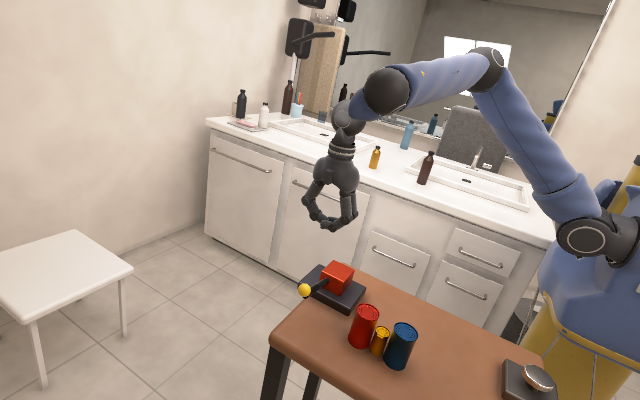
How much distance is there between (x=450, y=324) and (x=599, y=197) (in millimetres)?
695

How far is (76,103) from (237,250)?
1215 mm

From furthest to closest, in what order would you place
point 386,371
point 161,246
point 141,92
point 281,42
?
point 281,42 > point 161,246 > point 141,92 > point 386,371

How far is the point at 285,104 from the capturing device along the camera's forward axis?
261.1 centimetres

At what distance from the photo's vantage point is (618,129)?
2.157 metres

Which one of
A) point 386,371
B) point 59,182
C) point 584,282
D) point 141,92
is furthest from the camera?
point 141,92

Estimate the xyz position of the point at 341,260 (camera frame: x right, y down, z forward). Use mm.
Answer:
(120, 338, 1865)

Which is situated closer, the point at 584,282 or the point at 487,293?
the point at 584,282

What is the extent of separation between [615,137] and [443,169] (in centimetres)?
120.9

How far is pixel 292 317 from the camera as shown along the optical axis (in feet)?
2.670

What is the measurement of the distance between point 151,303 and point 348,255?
1085 millimetres

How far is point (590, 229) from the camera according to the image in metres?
0.917

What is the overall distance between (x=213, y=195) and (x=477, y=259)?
161.6 centimetres

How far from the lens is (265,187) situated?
198.4cm

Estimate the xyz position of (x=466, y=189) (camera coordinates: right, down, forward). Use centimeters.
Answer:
(74.2, -5.3, 168.7)

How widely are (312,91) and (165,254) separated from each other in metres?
1.858

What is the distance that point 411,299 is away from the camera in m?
0.971

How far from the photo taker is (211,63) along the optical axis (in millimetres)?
2171

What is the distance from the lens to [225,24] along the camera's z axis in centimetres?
215.8

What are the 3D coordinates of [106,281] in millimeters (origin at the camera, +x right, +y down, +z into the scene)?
(-850, 324, 1327)

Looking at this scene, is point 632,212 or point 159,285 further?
point 159,285

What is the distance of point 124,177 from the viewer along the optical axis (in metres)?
1.920

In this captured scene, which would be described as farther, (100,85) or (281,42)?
(281,42)
